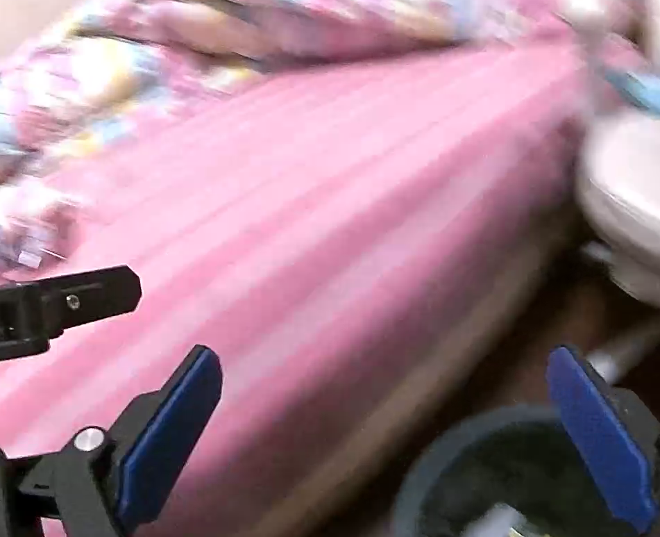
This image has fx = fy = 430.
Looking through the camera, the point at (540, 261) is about 68.1 centimetres away.
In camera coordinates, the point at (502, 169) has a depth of 49.9 centimetres.
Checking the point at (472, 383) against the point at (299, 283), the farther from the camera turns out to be the point at (472, 383).
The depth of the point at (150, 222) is 47.1 centimetres.
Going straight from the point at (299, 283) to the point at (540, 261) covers 48.6 centimetres.
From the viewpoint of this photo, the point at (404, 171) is 45.7 centimetres away.
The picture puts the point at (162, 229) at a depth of 45.3 centimetres.
